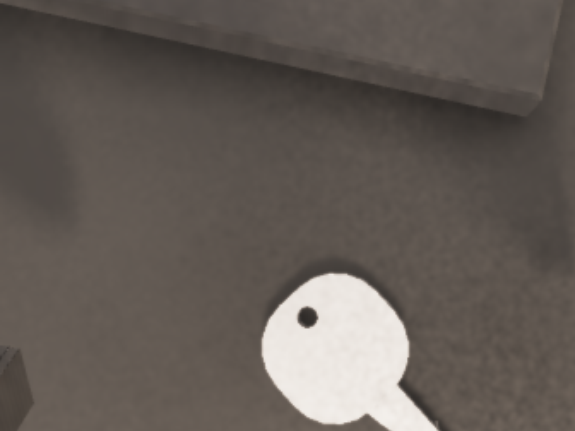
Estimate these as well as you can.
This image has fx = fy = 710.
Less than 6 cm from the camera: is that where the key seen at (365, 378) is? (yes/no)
no
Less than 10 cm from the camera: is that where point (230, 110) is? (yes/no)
no
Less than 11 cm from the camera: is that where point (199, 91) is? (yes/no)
no
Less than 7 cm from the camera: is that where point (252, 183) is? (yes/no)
no
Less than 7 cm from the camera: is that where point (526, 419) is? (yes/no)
no
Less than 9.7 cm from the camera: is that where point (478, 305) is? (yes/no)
no
